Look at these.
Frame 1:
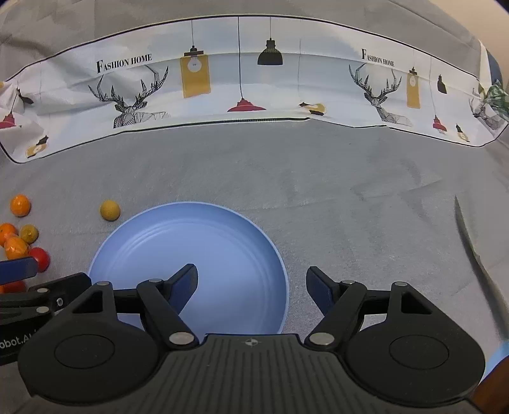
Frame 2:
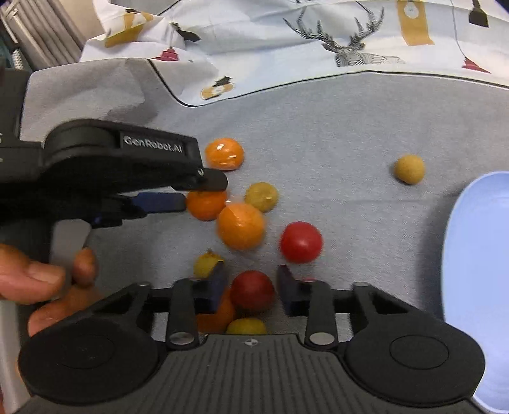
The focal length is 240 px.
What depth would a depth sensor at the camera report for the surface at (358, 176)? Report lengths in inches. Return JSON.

{"value_in": 8.0}

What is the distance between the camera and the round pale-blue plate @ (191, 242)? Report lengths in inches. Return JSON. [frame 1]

{"value_in": 9.9}

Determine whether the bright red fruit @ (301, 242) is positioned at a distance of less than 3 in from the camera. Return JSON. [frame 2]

{"value": false}

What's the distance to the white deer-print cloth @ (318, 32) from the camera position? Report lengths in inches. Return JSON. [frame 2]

{"value_in": 12.9}

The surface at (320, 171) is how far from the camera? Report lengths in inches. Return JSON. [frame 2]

{"value_in": 8.7}

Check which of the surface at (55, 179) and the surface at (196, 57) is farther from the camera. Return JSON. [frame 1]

{"value": "surface at (196, 57)"}

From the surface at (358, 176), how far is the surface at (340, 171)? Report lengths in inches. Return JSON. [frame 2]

{"value_in": 0.7}

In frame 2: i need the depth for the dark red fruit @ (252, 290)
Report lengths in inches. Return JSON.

{"value_in": 5.4}

